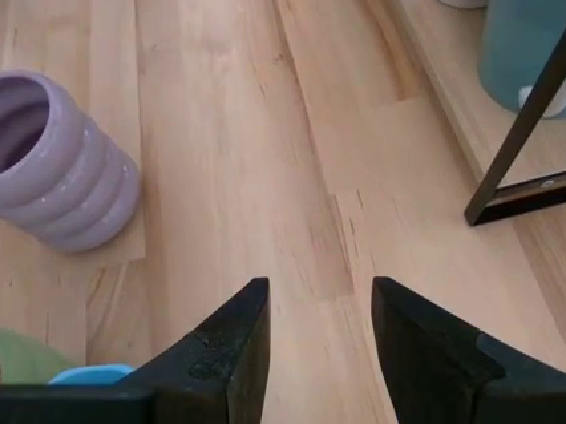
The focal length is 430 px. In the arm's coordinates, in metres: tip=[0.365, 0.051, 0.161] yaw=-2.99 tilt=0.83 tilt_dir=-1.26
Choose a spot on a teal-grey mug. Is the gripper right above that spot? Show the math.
Teal-grey mug: pixel (541, 44)
Spot straight below the gripper: (351, 374)
Error right in the picture ≈ 0.108 m
Error up in the picture ≈ 0.143 m
Picture right, in the arm's axes = (cos(yaw), sin(yaw)) = (cos(-2.99), sin(-2.99)) = (-0.989, -0.151)
Picture up, in the arm's axes = (-sin(yaw), cos(yaw)) = (0.151, -0.989)
Move = error right * picture right + error up * picture up = 0.108 * (-0.989, -0.151) + 0.143 * (0.151, -0.989) = (-0.085, -0.158) m
New position = tip + move = (0.365, 0.051) + (-0.085, -0.158) = (0.280, -0.107) m
Distance to move = sqrt((-0.085)^2 + (-0.158)^2) = 0.179 m
Lined up (within 0.02 m)? 0.179 >= 0.02, so no
